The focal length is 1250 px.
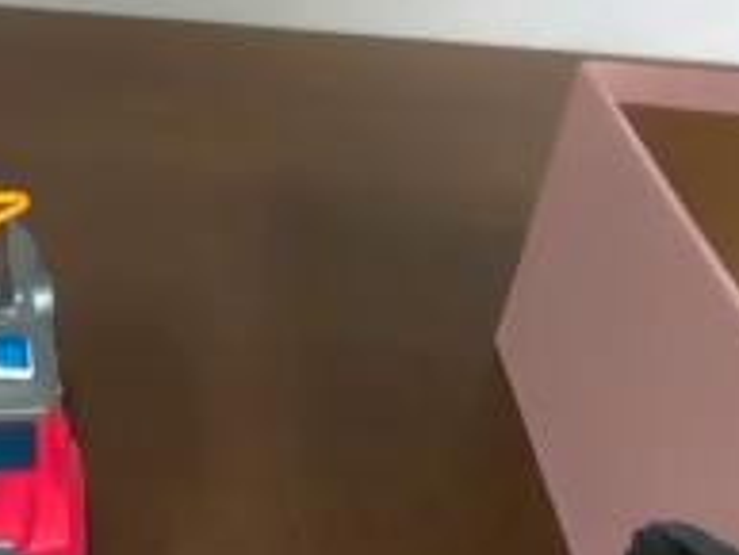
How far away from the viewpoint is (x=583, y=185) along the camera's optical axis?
378 mm

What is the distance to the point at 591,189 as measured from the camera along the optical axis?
0.372m

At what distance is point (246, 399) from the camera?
38.8 cm

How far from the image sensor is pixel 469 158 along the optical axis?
1.795ft

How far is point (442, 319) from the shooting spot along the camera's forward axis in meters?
0.445

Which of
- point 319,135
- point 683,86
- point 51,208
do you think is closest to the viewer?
point 683,86

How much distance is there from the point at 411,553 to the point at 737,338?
107 millimetres

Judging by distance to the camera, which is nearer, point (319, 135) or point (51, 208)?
point (51, 208)

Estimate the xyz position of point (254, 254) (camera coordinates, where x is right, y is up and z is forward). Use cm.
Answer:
(-4.2, 0.8, 45.4)

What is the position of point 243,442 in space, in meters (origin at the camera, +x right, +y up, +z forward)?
(-0.038, -0.048, 0.371)

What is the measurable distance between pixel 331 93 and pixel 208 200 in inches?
4.69

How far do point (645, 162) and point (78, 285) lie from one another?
18.4 cm

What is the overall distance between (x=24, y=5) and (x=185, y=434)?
0.320 metres

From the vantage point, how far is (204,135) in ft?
1.715

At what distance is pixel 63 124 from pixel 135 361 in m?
0.160

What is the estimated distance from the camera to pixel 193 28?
2.013 ft

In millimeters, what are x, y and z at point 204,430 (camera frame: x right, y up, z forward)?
(-49, -45, 372)

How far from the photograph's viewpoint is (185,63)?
1.895 feet

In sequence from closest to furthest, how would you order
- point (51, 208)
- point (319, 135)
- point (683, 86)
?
point (683, 86), point (51, 208), point (319, 135)

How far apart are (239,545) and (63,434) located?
0.066m

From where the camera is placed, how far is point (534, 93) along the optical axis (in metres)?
0.616

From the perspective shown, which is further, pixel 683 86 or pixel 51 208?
pixel 51 208
